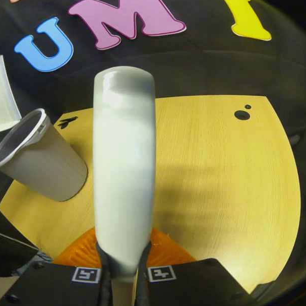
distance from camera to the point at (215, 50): 438 millimeters
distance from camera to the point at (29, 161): 277 millimeters
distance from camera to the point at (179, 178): 403 millimeters
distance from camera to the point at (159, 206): 363 millimeters
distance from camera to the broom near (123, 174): 87 millimeters
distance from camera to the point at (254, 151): 397 millimeters
